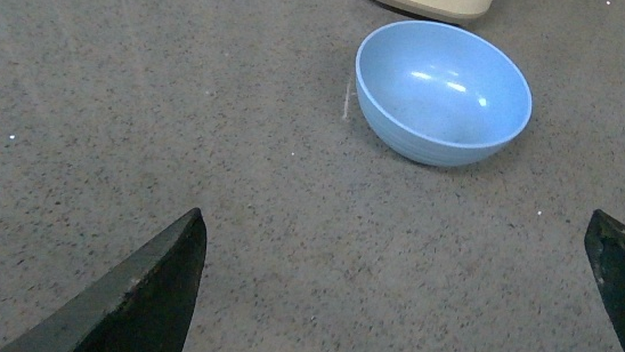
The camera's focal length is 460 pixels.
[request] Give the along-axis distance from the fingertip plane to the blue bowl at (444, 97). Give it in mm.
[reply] Approximately 276 millimeters.
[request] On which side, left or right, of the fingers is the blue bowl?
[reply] Right.
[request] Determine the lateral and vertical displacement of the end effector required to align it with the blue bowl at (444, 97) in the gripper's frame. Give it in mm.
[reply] Right 74 millimeters, down 103 millimeters.
